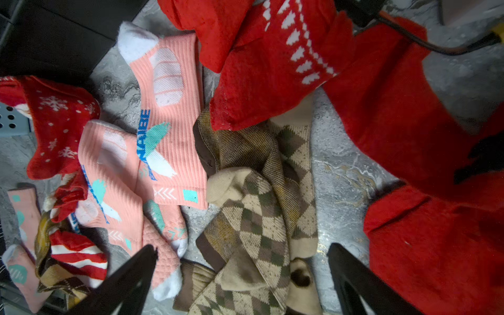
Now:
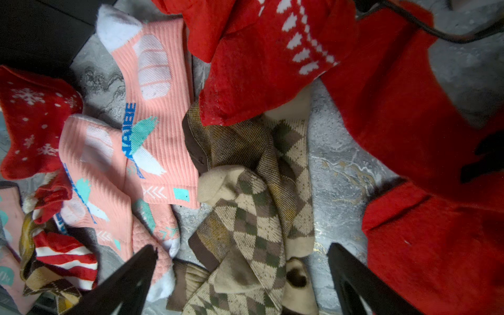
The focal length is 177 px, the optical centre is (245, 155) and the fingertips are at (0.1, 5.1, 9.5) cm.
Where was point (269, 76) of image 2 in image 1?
[274, 85]
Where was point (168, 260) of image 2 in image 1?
[176, 259]
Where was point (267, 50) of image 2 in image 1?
[273, 62]
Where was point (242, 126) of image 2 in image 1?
[249, 131]
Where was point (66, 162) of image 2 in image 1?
[84, 164]
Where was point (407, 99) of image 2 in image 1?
[403, 106]
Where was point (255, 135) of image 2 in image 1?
[260, 139]
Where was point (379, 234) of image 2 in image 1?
[380, 235]
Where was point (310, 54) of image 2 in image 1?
[312, 65]
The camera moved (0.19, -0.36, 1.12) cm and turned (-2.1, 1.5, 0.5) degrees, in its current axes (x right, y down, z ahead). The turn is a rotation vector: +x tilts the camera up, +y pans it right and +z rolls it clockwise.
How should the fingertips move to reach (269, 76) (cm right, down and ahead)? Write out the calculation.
Match in image 1: (274, 85)
Lens distortion: small
Corrected for the turn = (274, 85) rotated by (2.1, -1.5, -0.5) degrees = (269, 77)
Shift in y = 77 - 76 = 1 px, too small to triangulate
Estimated depth ≈ 15.2 cm
Right of the camera ≈ 2.1 cm
Down from the camera ≈ -6.3 cm
From the fingertips = (right, down, depth) - fingertips = (2.1, -6.3, 15.2) - (0.1, 5.1, 9.5) = (2.0, -11.4, 5.7) cm
Is that point where the fingertips would close? no
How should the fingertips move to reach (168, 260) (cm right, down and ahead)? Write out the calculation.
Match in image 1: (176, 259)
Lens distortion: small
Corrected for the turn = (176, 259) rotated by (2.1, -1.5, -0.5) degrees = (173, 252)
Shift in y = 252 - 260 = -8 px, too small to triangulate
Estimated depth ≈ 22.7 cm
Right of the camera ≈ -9.8 cm
Down from the camera ≈ 12.6 cm
From the fingertips = (right, down, depth) - fingertips = (-9.8, 12.6, 22.7) - (0.1, 5.1, 9.5) = (-9.9, 7.5, 13.2) cm
Is that point where the fingertips would close? no
